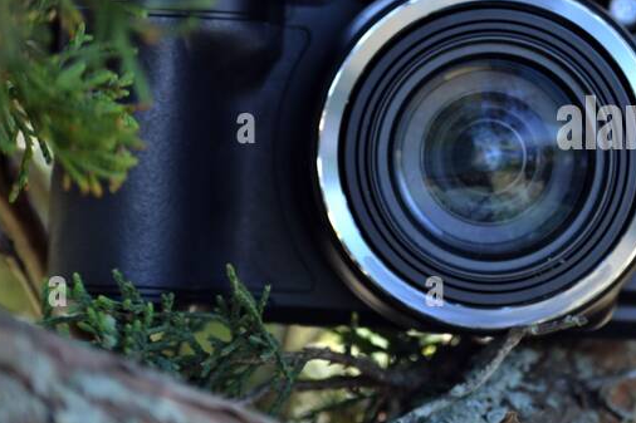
Could you tell me the width of the lens glass, in millimeters? Leave out the unit. 35
Estimate the silver lens ring's real width, not how big it looks in the image. (in millimeters) Leave out the unit. 63
